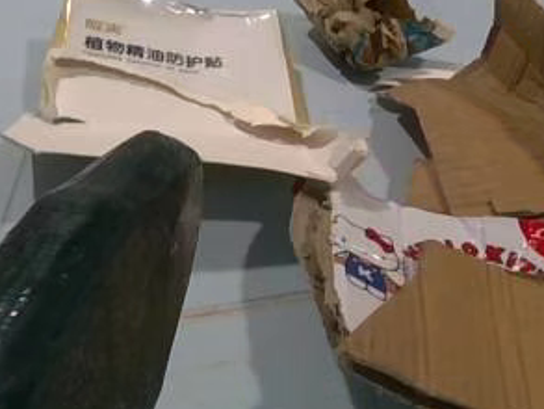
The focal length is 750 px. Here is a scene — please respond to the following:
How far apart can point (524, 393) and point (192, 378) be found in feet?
0.299

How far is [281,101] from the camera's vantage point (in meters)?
0.329

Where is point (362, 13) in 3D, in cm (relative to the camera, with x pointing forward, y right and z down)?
(36.7, 4.5, -9.5)

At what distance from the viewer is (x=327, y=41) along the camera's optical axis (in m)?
0.382

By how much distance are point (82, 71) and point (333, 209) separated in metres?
0.140

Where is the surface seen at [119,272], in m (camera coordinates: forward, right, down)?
(0.075, -0.014, 0.006)

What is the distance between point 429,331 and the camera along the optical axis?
20.6 centimetres

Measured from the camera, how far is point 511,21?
31.9cm

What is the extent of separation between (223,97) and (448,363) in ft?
0.569

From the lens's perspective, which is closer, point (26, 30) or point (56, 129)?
point (56, 129)

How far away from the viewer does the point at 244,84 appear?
0.338 meters

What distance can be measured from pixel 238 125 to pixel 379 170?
6.3 cm

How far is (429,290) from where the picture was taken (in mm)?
219

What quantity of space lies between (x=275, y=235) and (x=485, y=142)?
0.299 ft

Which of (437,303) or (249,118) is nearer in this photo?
(437,303)

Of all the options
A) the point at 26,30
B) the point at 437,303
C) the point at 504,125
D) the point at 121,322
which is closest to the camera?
the point at 121,322

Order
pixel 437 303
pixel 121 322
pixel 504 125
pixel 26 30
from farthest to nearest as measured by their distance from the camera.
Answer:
pixel 26 30 > pixel 504 125 > pixel 437 303 > pixel 121 322

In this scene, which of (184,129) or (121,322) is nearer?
(121,322)

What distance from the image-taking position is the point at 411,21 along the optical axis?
38.2cm

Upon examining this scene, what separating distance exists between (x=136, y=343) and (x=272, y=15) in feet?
1.001

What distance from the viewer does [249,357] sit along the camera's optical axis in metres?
0.225

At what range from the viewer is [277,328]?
9.23 inches

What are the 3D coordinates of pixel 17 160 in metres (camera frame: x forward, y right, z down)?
(0.296, -0.094, -0.017)
